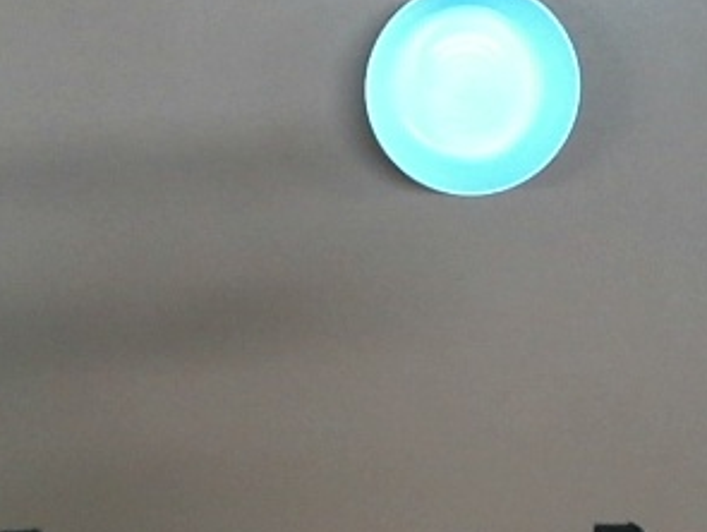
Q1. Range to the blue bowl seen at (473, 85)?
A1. 54.6 cm

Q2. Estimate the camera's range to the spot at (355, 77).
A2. 55.2 cm

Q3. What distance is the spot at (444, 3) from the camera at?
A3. 52.6 cm

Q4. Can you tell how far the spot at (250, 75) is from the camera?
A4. 55.3 cm

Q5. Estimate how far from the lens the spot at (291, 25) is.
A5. 54.5 cm

